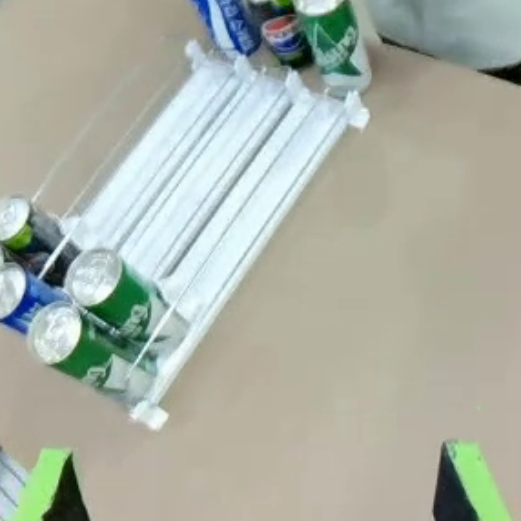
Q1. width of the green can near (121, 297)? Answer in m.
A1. 0.048 meters

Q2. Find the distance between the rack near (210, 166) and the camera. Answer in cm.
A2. 69.9 centimeters

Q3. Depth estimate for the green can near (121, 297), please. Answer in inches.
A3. 20.4 inches

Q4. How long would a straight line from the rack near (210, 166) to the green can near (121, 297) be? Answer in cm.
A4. 22.8 centimeters

